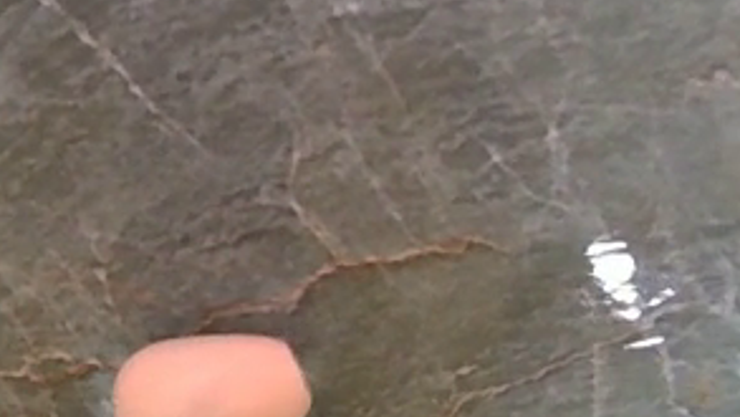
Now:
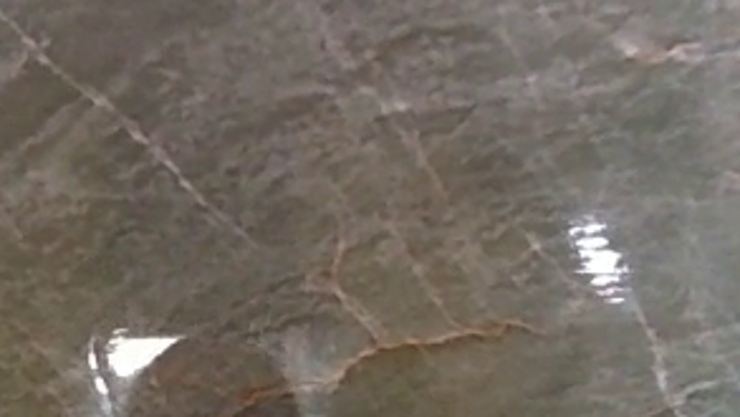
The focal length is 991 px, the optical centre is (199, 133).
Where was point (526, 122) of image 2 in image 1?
[483, 25]
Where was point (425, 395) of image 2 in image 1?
[386, 316]
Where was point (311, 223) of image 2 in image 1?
[265, 132]
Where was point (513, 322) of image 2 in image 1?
[475, 238]
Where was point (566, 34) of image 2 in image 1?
out of view
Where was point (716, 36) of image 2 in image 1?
out of view
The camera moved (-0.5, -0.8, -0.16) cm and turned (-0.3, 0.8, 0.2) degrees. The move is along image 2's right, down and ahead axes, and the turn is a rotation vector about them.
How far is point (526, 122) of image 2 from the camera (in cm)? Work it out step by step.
In image 1: (483, 25)
Lens distortion: small
Without the rotation = (483, 25) rotated by (0.3, -0.8, -0.2) degrees = (468, 19)
Disparity in y = 19 - 122 = -103 px
Pixels from centre = 19 - 133 = -114 px
Depth = (focal length · move down - pixels from centre · move ahead) / disparity = (991 · (-0.8) - (-114) · (-0.16)) / (-103) = (-792.8 - 18.24) / (-103) = -811.04 / (-103) = 7.9 cm
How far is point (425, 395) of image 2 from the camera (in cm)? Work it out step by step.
In image 1: (386, 316)
Lens distortion: small
Without the rotation = (386, 316) rotated by (0.3, -0.8, -0.2) degrees = (372, 310)
Disparity in y = 310 - 395 = -85 px
Pixels from centre = 310 - 133 = 177 px
Depth = (focal length · move down - pixels from centre · move ahead) / disparity = (991 · (-0.8) - 177 · (-0.16)) / (-85) = (-792.8 - (-28.32)) / (-85) = -764.48 / (-85) = 9.0 cm
